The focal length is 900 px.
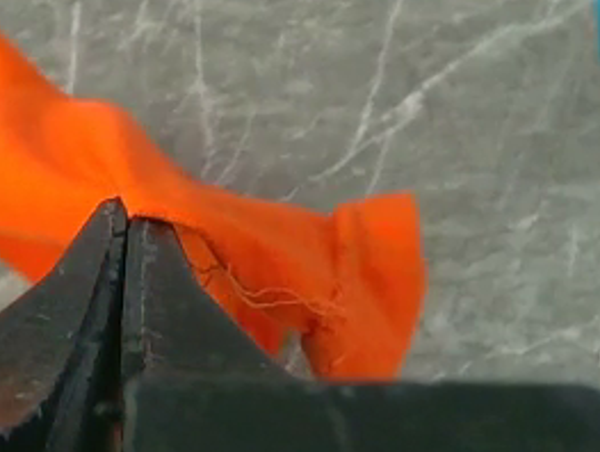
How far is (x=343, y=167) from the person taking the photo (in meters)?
0.593

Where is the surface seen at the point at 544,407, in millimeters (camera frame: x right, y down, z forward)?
(9, 7, 36)

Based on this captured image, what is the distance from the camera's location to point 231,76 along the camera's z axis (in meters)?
0.637

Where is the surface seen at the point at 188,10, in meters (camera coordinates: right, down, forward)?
(-0.084, -0.163, 0.664)

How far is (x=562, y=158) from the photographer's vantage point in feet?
1.819

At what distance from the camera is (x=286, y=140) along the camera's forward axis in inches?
24.06

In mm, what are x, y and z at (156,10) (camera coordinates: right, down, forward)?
(-110, -166, 673)

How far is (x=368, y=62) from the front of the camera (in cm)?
60.8

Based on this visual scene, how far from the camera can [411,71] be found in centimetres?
59.7

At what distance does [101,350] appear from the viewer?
0.090 metres

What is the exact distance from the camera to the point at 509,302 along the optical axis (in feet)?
1.780

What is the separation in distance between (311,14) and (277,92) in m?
0.062

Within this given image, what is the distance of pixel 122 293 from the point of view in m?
0.105
